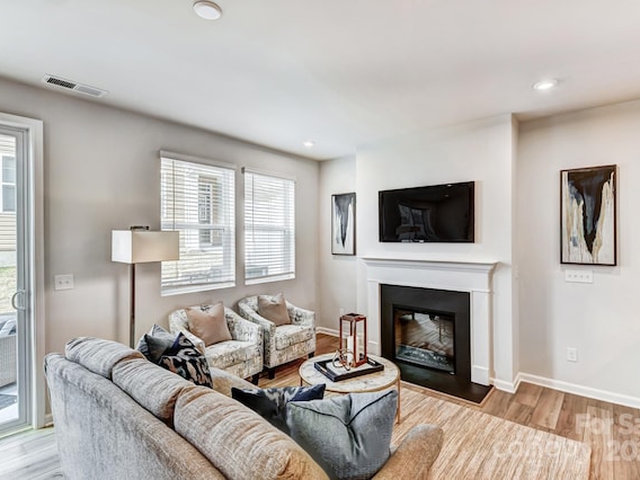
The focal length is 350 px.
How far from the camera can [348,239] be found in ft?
16.1

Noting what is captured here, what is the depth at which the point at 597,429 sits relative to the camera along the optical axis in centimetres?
256

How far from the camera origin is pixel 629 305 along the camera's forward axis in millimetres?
2889

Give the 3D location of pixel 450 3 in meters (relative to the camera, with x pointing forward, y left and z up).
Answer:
(1.71, -0.64, 1.16)

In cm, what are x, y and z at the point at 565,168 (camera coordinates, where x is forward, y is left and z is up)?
(318, -227, 66)

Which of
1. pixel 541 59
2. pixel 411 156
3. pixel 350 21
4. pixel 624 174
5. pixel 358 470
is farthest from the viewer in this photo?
pixel 411 156

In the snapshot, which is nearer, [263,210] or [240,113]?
[240,113]

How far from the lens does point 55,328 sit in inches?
110

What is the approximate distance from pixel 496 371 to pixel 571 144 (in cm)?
222

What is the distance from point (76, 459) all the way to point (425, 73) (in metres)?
3.05

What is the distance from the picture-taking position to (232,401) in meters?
1.28

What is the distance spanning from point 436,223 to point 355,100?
4.92 ft

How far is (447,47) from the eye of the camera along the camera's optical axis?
6.89 ft

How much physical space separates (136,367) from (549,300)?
3437mm

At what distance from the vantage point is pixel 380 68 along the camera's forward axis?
238cm

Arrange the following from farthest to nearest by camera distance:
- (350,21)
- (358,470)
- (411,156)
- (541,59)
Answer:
1. (411,156)
2. (541,59)
3. (350,21)
4. (358,470)

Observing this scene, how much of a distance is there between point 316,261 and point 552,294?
119 inches

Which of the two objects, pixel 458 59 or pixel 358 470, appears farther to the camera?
pixel 458 59

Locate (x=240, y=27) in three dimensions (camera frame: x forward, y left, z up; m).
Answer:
(1.94, 0.43, 1.17)

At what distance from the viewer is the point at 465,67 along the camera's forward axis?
7.66ft

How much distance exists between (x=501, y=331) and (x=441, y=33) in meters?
2.60

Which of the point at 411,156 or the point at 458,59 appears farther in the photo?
the point at 411,156

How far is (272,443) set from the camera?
992 mm
